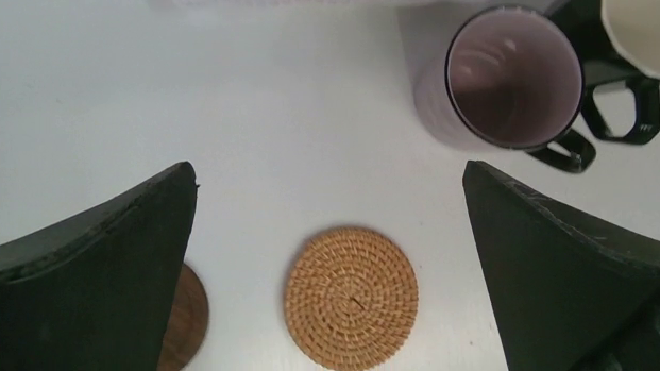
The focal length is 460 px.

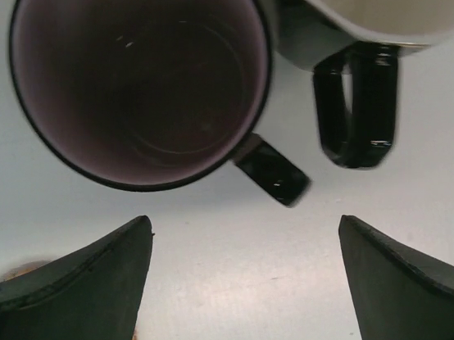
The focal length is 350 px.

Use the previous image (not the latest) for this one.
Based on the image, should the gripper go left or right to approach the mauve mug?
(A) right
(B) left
(A)
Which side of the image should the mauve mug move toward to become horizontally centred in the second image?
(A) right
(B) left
(A)
